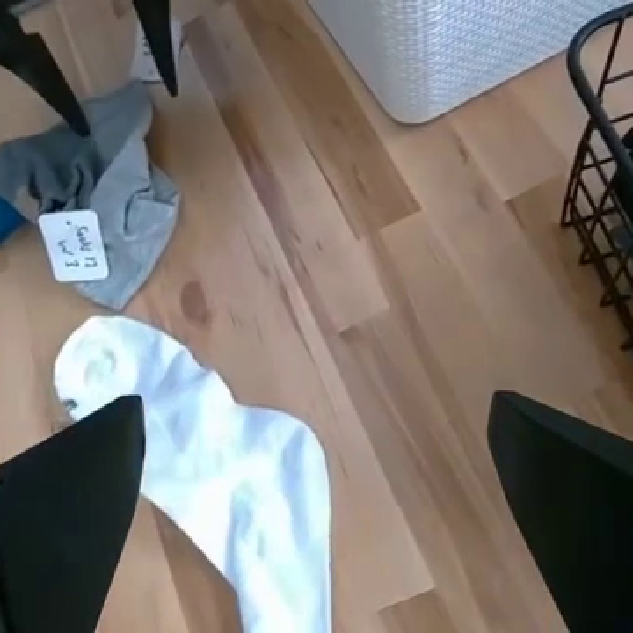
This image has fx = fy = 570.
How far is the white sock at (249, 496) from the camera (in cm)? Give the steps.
True span: about 21.3 cm
Opposite edges: (105, 318), (329, 595)
Apparent span = sqrt((329 - 105)^2 + (595 - 318)^2) = 356 px
Depth = focal length * true span / apparent span = 570 * 21.3 / 356 = 34.1 cm
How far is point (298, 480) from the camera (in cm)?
31.7
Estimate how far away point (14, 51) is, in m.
0.351
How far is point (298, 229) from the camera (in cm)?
37.1
